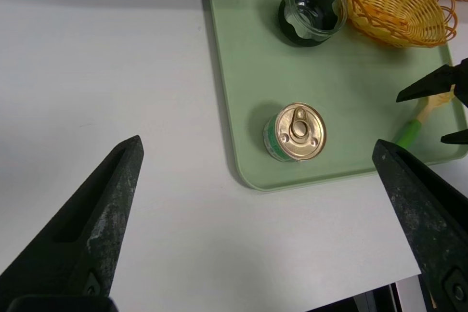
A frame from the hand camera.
Planning a pinch grasp: is the can at column 295, row 132 narrower than the 2.9 centimetres finger gap? -> No.
